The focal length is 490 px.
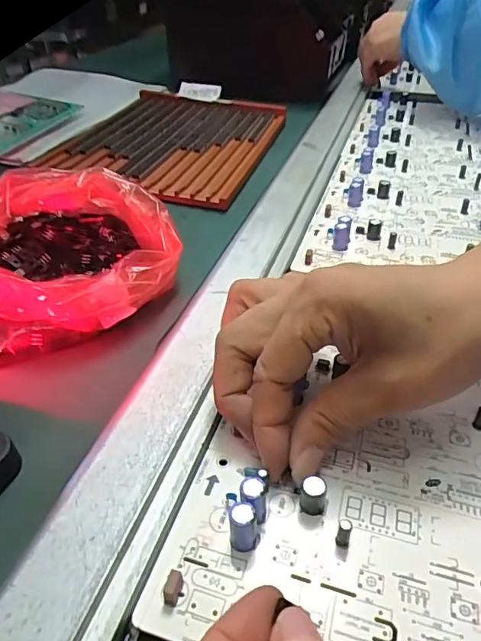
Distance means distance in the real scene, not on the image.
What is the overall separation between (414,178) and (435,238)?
0.115 m

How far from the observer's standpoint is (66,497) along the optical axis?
198 mm

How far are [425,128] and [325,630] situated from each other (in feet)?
1.818

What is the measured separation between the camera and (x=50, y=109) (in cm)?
54.3

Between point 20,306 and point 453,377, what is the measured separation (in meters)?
0.209

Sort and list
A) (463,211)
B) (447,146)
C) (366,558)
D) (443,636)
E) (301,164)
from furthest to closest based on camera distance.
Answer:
(447,146)
(301,164)
(463,211)
(366,558)
(443,636)

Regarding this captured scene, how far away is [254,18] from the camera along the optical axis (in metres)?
0.660

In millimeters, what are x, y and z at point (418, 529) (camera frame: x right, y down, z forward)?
(70, 83, 195)

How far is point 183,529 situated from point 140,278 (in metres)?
0.143

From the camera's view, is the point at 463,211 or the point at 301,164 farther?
the point at 301,164

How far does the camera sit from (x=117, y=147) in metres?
0.467

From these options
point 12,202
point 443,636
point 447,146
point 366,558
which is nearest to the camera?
point 443,636

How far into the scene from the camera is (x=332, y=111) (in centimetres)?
59.5

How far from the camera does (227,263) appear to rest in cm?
33.4

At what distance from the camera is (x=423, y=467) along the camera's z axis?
8.54 inches

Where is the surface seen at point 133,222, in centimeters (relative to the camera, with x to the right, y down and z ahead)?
(-6.8, -6.3, 31.6)

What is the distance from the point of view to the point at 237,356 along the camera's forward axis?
217 millimetres

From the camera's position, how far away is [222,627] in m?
0.141

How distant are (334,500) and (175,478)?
0.067 m

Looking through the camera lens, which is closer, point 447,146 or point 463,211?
point 463,211

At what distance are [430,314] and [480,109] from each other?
467 millimetres

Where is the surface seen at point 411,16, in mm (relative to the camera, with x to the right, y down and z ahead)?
(189, -336, 544)

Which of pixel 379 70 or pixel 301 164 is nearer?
pixel 301 164
